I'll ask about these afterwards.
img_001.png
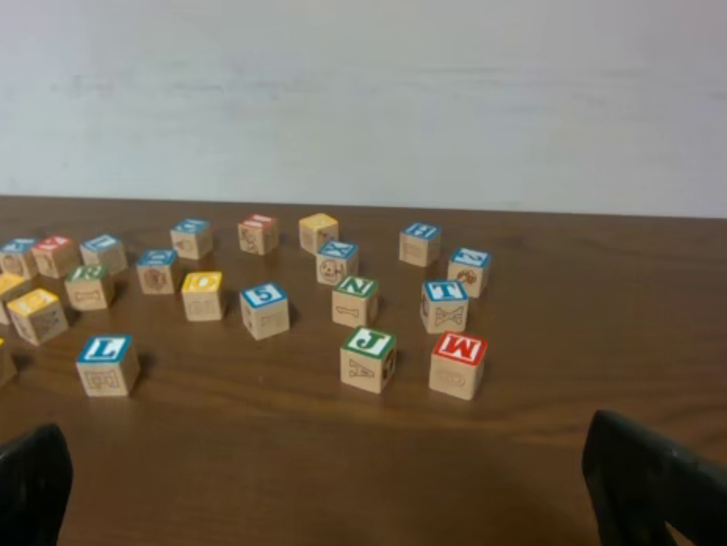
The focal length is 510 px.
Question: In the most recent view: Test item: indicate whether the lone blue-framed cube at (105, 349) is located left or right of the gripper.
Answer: left

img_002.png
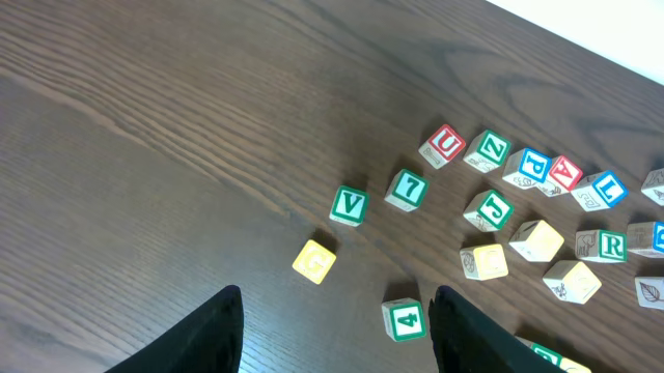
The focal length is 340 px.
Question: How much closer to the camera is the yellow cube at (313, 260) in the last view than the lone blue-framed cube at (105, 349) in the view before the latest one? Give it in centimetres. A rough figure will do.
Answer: 5

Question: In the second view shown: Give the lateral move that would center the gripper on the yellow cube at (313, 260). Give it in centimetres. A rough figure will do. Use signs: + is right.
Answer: -2

